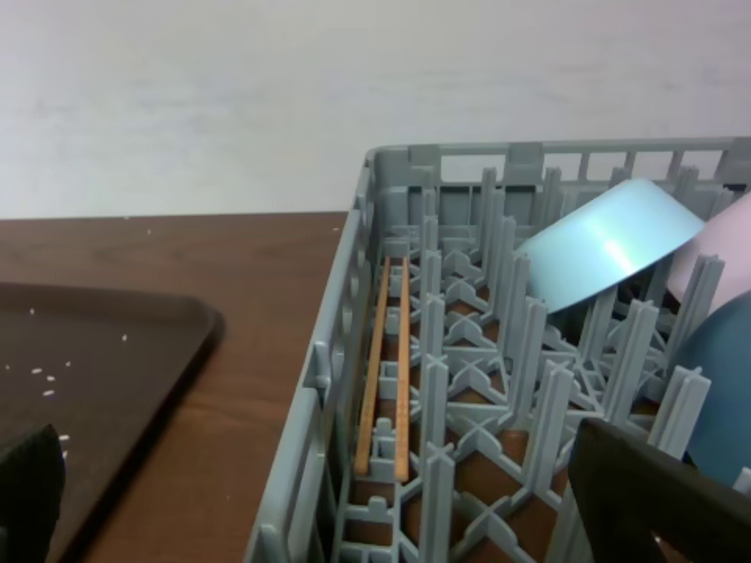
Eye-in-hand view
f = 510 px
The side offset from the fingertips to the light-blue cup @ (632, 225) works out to 19cm to the right.
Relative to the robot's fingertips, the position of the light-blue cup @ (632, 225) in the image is higher.
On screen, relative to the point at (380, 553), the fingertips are higher.
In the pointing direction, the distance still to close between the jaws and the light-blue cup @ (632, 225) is 22cm.
